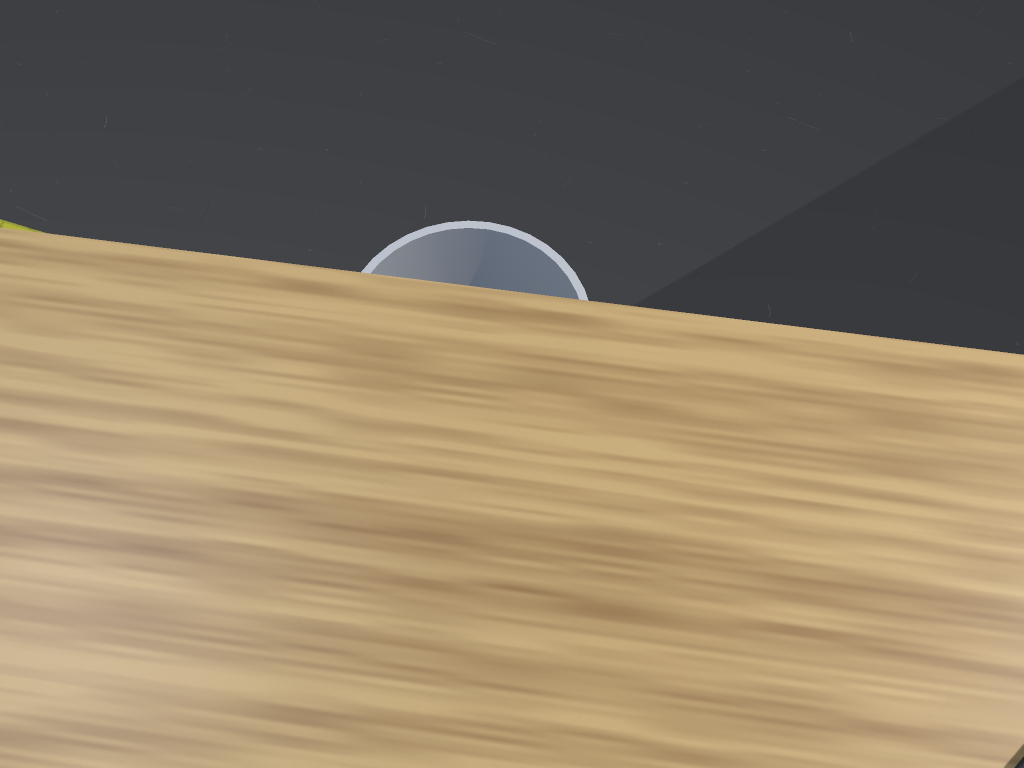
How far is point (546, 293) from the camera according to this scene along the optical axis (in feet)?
1.670

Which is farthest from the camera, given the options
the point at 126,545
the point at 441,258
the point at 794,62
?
the point at 794,62

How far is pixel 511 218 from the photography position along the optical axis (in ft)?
4.511

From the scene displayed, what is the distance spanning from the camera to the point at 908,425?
293mm

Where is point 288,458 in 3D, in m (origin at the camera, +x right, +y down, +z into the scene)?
(-0.045, 0.015, 0.290)

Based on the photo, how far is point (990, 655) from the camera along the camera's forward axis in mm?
271

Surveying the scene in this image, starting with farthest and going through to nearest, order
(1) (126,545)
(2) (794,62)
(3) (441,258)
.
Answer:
1. (2) (794,62)
2. (3) (441,258)
3. (1) (126,545)

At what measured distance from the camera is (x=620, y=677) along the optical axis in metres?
0.270

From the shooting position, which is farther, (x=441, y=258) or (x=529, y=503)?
(x=441, y=258)

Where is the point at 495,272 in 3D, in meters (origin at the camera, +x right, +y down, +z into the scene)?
(-0.006, -0.040, 0.517)

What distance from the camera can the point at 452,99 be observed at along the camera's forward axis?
1440mm

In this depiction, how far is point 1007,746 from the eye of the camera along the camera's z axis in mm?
263

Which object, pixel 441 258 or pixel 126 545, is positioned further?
pixel 441 258

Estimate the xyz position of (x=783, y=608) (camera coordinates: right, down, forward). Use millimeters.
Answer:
(52, 43, 275)

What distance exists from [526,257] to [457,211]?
887 mm

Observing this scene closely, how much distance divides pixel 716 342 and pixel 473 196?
110.2 centimetres

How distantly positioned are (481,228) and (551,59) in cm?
100.4

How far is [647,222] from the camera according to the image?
1.372 meters

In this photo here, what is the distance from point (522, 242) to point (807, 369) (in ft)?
0.697

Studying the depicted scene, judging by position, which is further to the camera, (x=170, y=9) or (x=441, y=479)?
(x=170, y=9)

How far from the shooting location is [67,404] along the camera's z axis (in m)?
0.296

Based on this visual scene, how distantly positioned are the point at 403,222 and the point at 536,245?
2.928 ft

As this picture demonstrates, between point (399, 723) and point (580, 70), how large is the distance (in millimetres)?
1252
